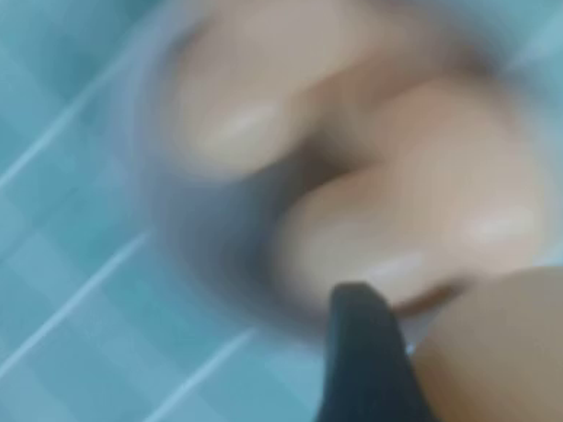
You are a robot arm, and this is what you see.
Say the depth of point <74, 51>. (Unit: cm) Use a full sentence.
From where the picture was taken, point <74, 51> is about 30.3 centimeters away.
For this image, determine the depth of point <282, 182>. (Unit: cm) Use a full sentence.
Point <282, 182> appears at a camera distance of 27.4 centimeters.
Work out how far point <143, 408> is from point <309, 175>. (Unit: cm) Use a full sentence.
In the real scene, point <143, 408> and point <309, 175> are separated by 10.5 centimeters, point to point.
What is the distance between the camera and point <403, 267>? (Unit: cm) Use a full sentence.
In camera coordinates, point <403, 267> has a depth of 25.1 centimeters.
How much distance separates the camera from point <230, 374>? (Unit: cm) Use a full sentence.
In camera coordinates, point <230, 374> has a depth of 30.1 centimeters.
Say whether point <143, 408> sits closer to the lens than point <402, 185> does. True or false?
False.
